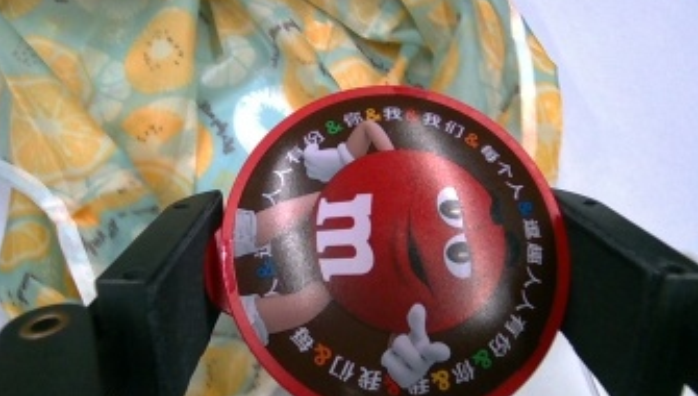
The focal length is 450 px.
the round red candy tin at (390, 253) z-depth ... 82 mm
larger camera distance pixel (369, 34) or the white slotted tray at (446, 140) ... no white slotted tray in view
